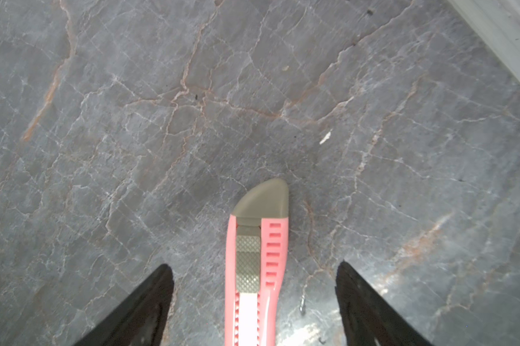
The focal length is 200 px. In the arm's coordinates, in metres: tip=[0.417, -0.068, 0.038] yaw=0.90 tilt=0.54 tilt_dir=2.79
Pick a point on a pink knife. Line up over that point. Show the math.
Pink knife: at (257, 242)
Spot straight below the gripper: (255, 265)
Gap right in the picture: about 0.001 m
Gap up in the picture: about 0.011 m
Picture right, in the arm's axes = (cos(yaw), sin(yaw)) = (cos(0.90), sin(0.90)) = (0.622, 0.783)
Picture up, in the arm's axes = (-sin(yaw), cos(yaw)) = (-0.783, 0.622)
Move = gap right * picture right + gap up * picture up = 0.001 * (0.622, 0.783) + 0.011 * (-0.783, 0.622) = (-0.008, 0.008) m
Target = tip + move = (0.417, -0.068) + (-0.008, 0.008) = (0.409, -0.060) m
Length of the move = sqrt((-0.008)^2 + 0.008^2) = 0.011 m
Lined up already (within 0.02 m)? 0.011 < 0.02, so yes
